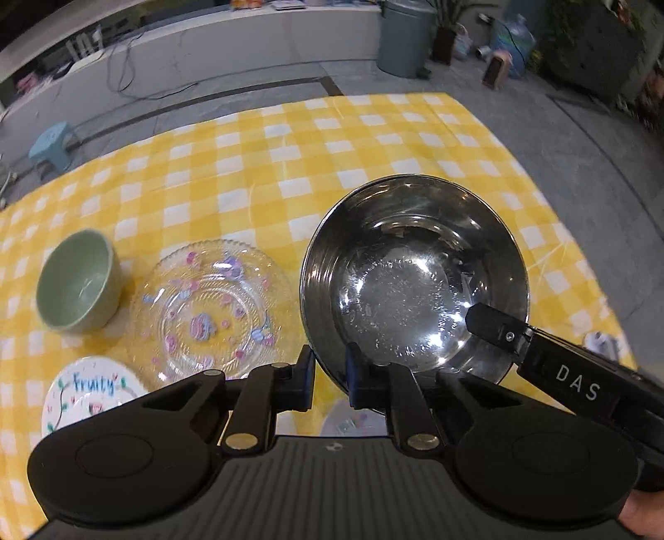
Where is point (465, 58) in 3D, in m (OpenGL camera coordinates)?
(0.856, 1.419, -1.514)

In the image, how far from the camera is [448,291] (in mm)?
171

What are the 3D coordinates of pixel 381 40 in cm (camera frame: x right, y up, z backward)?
(23.4, 116.2, -118.3)

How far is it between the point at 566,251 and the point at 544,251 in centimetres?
4.2

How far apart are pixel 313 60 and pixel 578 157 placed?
4.746 feet

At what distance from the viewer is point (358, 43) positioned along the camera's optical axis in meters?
1.232

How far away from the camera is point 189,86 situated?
1164 mm

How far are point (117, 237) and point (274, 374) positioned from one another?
0.923ft

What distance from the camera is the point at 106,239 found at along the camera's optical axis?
209 mm

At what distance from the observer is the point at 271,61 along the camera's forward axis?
121.9 cm

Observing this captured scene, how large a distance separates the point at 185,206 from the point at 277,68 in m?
1.344

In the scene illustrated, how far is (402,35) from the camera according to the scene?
1.082 metres

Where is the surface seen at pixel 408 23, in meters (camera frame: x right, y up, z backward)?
(0.335, 1.135, -1.013)

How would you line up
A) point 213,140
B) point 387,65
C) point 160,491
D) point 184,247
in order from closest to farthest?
point 160,491
point 184,247
point 213,140
point 387,65

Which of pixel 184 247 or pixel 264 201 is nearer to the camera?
pixel 184 247

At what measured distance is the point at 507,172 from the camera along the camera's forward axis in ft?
1.159

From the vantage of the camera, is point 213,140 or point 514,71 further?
point 514,71

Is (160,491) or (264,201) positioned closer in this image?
(160,491)

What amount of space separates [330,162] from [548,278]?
27.3 cm

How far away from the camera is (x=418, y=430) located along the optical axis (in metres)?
0.062

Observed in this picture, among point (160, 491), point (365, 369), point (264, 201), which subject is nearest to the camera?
point (160, 491)

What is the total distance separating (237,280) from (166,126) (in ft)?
3.694

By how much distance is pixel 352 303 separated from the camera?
0.161 m
